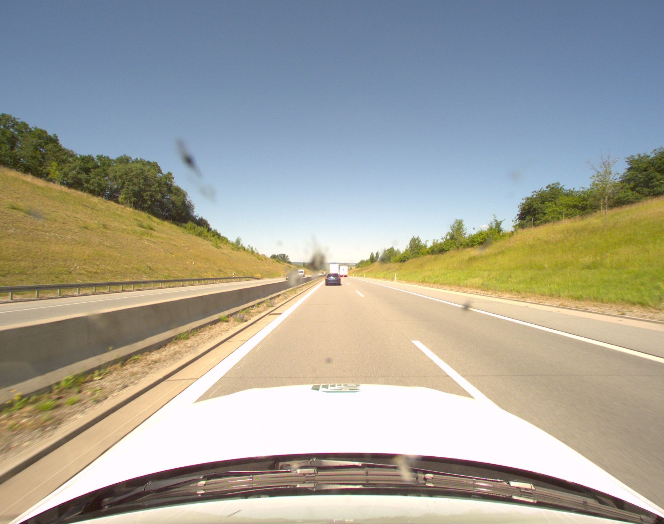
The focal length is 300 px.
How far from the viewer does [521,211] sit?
60.9 metres

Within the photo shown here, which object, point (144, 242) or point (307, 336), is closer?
point (307, 336)

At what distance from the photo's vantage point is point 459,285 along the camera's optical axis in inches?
1036

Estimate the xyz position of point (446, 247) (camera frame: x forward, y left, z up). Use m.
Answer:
(51.23, -19.43, 2.34)

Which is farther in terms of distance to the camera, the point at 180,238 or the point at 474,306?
the point at 180,238

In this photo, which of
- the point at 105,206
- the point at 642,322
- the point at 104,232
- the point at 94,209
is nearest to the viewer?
the point at 642,322

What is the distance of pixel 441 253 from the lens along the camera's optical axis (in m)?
54.3

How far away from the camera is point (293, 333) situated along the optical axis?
7445 millimetres

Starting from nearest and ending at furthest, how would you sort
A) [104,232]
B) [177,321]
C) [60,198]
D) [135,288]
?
[177,321], [135,288], [104,232], [60,198]

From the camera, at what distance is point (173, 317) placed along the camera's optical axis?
22.1 feet

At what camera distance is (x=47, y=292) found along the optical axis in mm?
18834

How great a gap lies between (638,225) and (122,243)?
5136 centimetres

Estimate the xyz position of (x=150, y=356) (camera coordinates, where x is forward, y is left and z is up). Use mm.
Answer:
(5396, 3279, -1695)

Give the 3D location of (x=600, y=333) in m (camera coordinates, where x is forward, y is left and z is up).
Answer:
(7.06, -6.35, -1.67)

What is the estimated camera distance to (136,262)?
34.5m

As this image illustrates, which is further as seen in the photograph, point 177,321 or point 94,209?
point 94,209

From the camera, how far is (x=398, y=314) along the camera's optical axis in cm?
1052

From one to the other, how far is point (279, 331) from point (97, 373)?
4125mm

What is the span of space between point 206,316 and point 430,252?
57.1 metres

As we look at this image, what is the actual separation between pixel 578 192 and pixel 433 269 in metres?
26.5

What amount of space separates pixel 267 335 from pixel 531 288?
1639 cm

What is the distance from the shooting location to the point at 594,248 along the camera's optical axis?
18.0 metres

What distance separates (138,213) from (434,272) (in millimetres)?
73410
